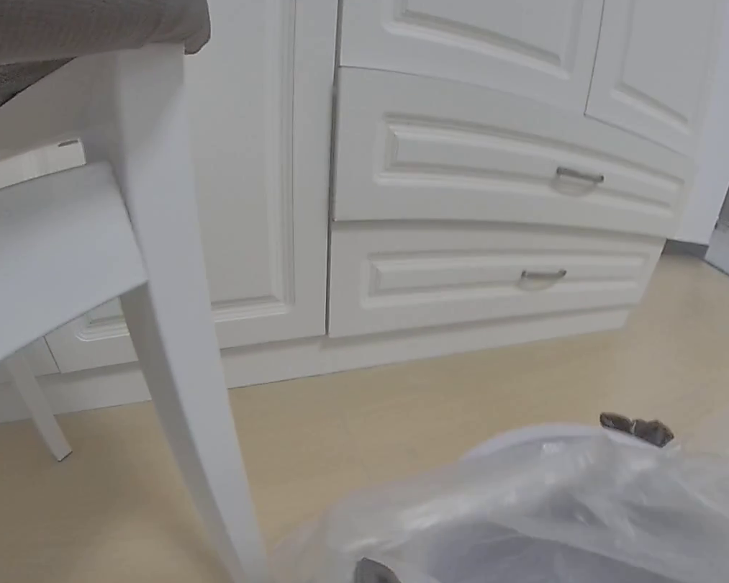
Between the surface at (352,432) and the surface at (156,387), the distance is 15.8 in.
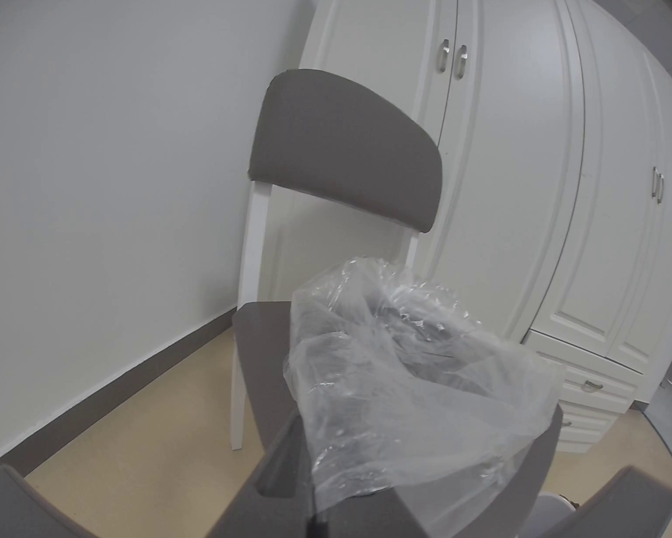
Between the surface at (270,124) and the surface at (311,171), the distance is 3.3 in.
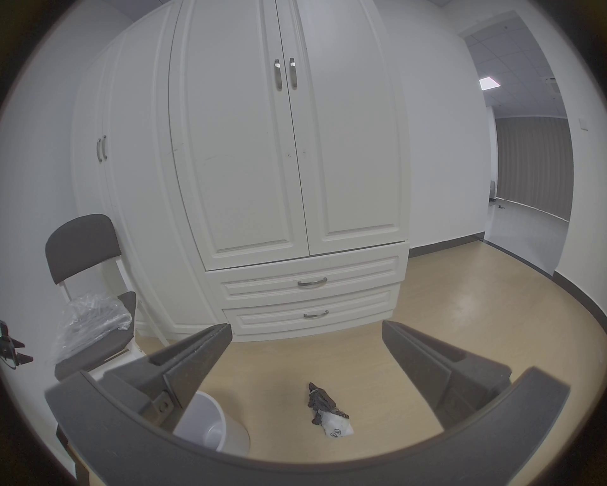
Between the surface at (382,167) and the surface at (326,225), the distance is 10.8 in.
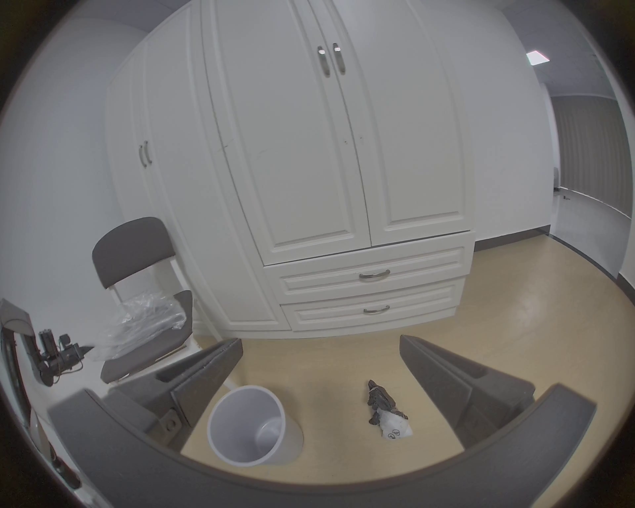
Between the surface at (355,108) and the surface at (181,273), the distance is 35.2 in.
